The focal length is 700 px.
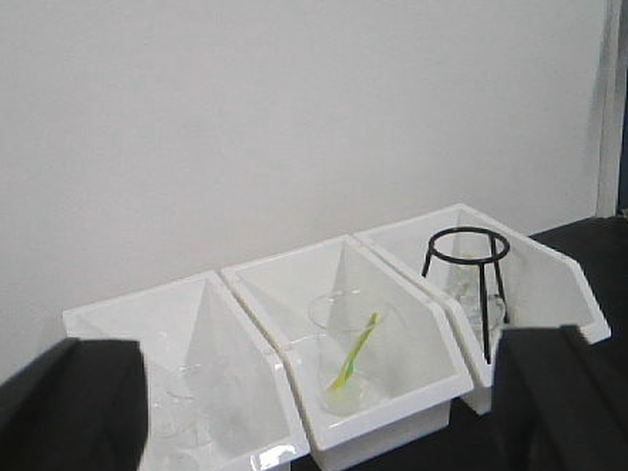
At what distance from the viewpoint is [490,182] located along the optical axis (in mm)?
942

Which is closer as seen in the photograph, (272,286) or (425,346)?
(425,346)

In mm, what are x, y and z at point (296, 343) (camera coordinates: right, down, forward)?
(-17, 107, 704)

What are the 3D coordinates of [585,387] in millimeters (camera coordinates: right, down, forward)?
(39, 22, 102)

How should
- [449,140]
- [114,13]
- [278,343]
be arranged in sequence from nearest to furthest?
[278,343], [114,13], [449,140]

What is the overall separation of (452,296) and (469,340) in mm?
88

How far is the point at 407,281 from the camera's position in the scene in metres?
0.693

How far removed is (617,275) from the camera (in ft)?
2.913

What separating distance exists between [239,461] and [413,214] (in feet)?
1.462

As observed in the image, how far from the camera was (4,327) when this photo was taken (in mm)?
734

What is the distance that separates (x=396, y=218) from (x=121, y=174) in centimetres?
35.1

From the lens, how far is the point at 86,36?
0.665 metres

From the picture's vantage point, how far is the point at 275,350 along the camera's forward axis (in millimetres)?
612

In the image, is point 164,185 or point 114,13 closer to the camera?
point 114,13

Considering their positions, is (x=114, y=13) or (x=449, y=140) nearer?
(x=114, y=13)

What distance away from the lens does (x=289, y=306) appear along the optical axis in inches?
30.66

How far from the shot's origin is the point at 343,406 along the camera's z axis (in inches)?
27.39

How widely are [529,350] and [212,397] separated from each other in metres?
0.613

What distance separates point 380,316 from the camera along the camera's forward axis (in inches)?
28.03

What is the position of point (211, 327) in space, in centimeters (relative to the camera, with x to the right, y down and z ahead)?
(-10.4, 9.4, 72.1)

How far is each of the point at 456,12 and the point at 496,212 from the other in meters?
0.286

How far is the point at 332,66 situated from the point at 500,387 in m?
0.699

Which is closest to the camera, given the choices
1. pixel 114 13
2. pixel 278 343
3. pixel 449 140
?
pixel 278 343
